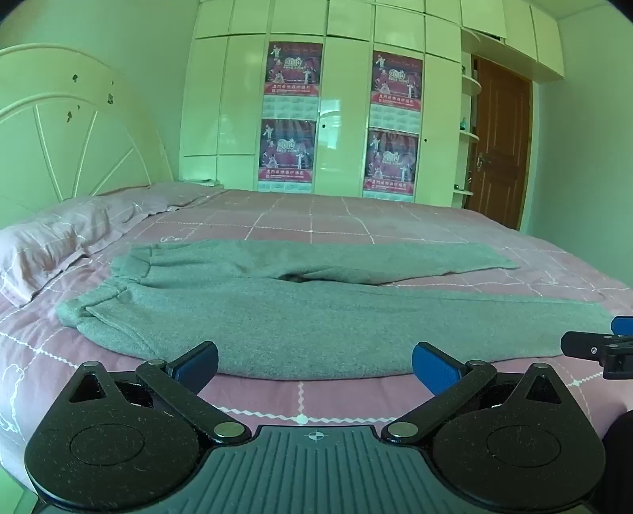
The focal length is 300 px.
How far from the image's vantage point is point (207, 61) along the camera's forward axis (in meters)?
1.58

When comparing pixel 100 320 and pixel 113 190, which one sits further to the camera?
pixel 113 190

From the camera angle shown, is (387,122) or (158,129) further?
(387,122)

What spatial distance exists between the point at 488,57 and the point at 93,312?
3.26 meters

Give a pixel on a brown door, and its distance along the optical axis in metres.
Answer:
(500,146), 2.277 metres

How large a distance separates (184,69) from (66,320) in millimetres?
2063

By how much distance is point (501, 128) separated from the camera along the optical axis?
7.256 feet

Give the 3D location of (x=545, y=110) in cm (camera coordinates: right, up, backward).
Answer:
(237.0, 169.7, -202.6)

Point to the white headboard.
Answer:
[67, 131]

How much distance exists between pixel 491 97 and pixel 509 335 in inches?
113.63

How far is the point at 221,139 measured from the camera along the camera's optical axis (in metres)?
1.83

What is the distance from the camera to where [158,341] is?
234 mm

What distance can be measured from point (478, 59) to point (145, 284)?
313.7 centimetres

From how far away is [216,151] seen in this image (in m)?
1.85

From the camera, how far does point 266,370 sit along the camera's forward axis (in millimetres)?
238

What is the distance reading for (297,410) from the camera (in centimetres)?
21.1

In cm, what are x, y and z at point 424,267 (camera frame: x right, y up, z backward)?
(21.0, 1.4, -55.9)

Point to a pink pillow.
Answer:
(52, 241)

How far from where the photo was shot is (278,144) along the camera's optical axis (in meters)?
1.87
